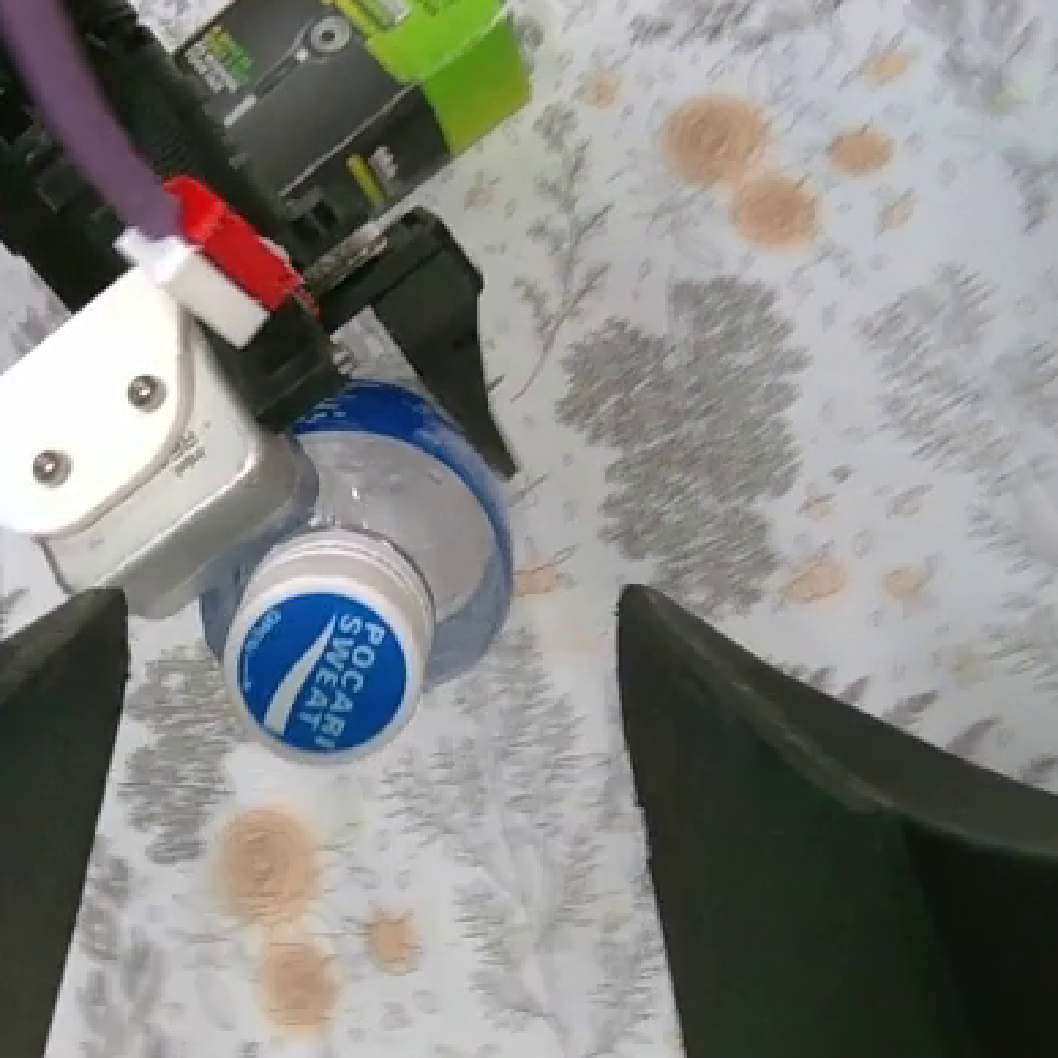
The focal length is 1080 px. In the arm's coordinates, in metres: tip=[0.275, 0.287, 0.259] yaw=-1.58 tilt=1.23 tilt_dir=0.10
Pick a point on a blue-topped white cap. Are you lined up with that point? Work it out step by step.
Blue-topped white cap: at (334, 625)
Spot straight below the gripper: (374, 616)
Offset right in the image ≈ -0.006 m
Offset up in the image ≈ -0.002 m
Image right, in the arm's axes = (cos(yaw), sin(yaw)) = (cos(-1.58), sin(-1.58)) = (-0.009, -1.000)
Image up, in the arm's axes = (-sin(yaw), cos(yaw)) = (1.000, -0.009)
Move = offset right · image right + offset up · image up = -0.006 · (-0.009, -1.000) + (-0.002) · (1.000, -0.009) = (-0.002, 0.006) m
Goal = tip + move = (0.275, 0.287) + (-0.002, 0.006) = (0.273, 0.293) m
Length of the move = √((-0.002)² + 0.006²) = 0.006 m
Lined up (within 0.02 m)? 0.006 < 0.02, so yes
